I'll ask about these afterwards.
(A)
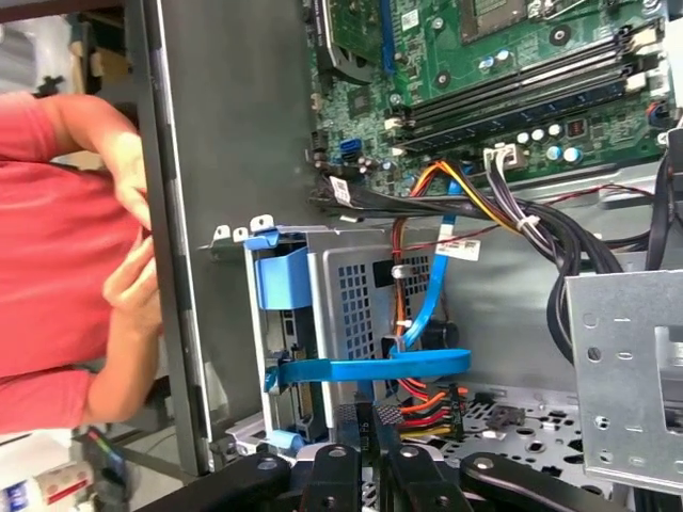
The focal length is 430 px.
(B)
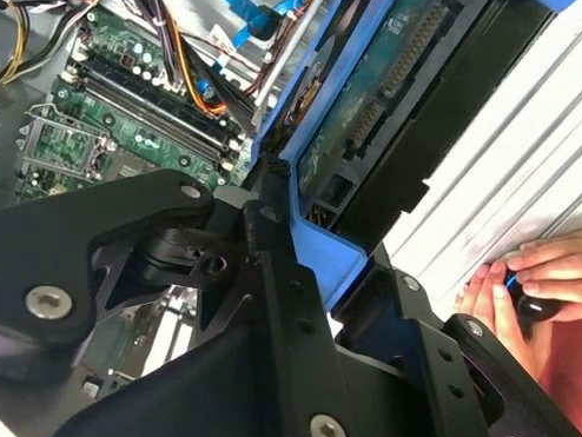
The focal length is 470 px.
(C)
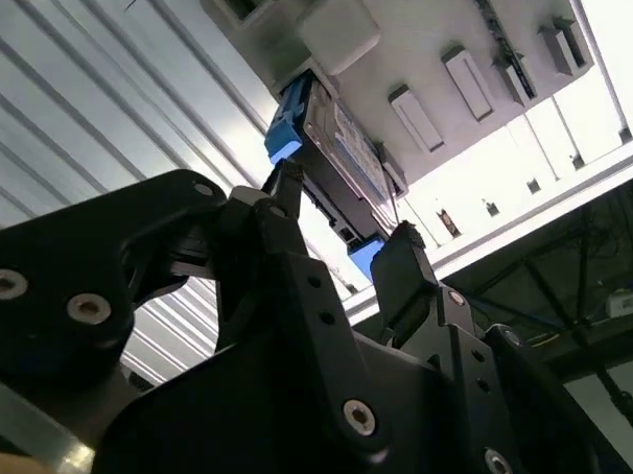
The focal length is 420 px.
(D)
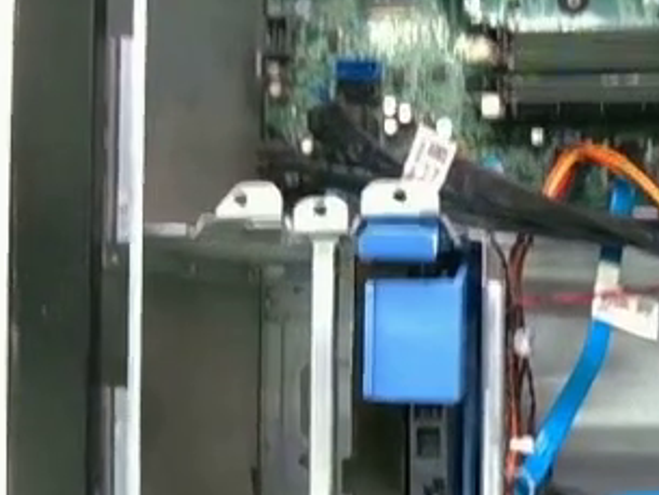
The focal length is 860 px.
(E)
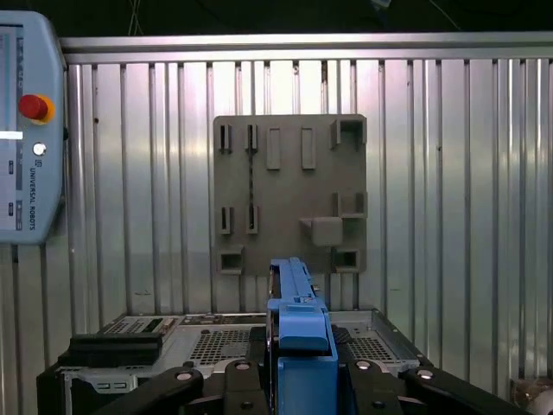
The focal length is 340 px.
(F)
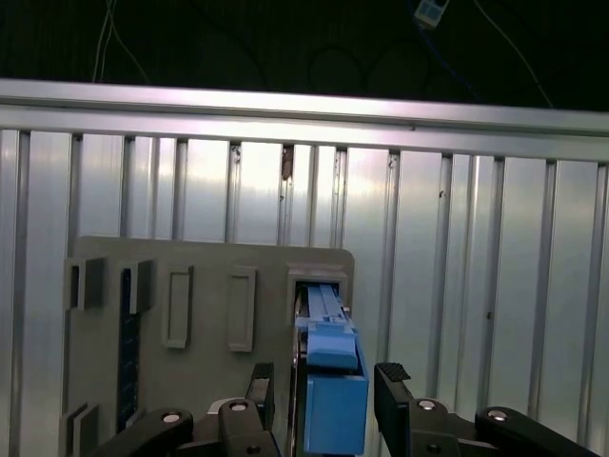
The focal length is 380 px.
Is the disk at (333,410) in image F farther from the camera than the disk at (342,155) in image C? No.
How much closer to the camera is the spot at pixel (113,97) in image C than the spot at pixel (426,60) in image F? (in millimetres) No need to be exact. 757 mm.
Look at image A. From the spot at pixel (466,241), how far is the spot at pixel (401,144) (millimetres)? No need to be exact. About 84 mm.
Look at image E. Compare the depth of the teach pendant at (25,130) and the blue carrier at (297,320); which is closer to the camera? The blue carrier.
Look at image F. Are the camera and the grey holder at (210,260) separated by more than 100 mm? Yes.
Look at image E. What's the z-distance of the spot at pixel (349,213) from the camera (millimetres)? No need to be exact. About 465 mm.
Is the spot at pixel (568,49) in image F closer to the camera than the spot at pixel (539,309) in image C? Yes.
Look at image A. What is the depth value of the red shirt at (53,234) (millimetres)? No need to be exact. About 649 mm.
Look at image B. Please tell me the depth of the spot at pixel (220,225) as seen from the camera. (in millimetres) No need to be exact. About 114 mm.
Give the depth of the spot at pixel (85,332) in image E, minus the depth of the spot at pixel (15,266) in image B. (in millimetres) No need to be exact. 413 mm.
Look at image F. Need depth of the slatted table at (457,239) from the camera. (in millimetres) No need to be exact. About 286 mm.
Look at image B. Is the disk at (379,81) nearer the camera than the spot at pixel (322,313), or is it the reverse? The spot at pixel (322,313).
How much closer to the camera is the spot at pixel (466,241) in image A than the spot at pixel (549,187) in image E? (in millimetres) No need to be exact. 228 mm.
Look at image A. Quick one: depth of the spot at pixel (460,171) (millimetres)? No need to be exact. About 248 mm.
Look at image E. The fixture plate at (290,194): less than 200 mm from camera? No.
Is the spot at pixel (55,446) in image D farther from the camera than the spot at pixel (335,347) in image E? Yes.
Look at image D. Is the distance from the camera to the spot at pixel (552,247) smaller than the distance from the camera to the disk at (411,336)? No.
